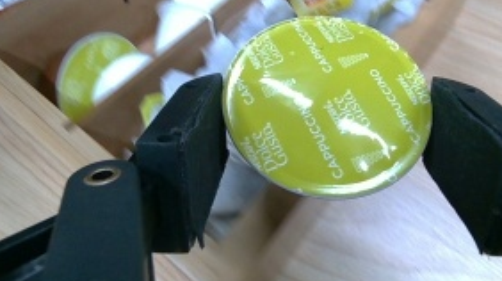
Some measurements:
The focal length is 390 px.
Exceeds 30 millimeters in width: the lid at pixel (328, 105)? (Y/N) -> Y
